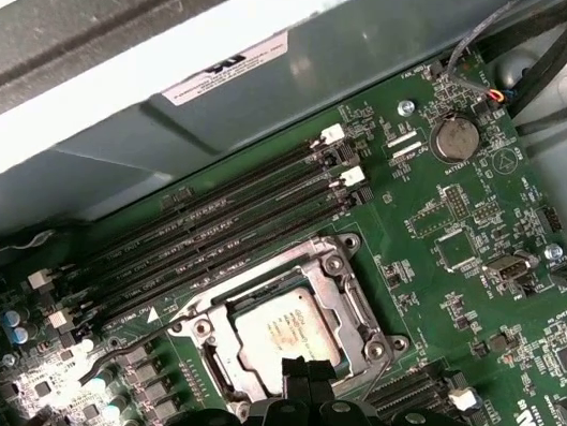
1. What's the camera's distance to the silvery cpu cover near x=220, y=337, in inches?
Roughly 8.0in.
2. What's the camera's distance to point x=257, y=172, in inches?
Roughly 8.0in.
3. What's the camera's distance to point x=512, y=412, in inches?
Roughly 8.3in.
